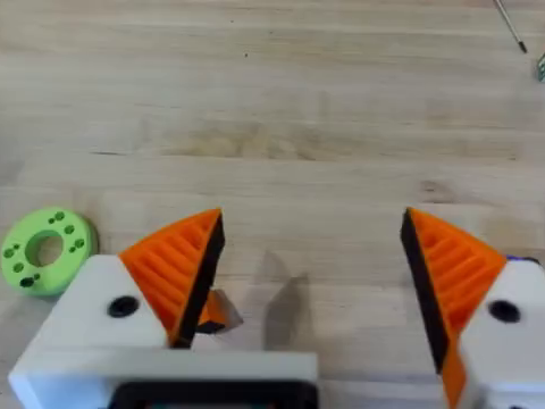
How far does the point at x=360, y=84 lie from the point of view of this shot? About 49.5 centimeters
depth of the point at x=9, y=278 About 42.5 centimeters
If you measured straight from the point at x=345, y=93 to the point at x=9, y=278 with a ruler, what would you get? About 40.6 centimeters
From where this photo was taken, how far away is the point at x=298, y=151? About 47.1 centimeters
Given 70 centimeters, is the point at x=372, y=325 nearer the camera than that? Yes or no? Yes
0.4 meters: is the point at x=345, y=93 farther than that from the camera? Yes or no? Yes
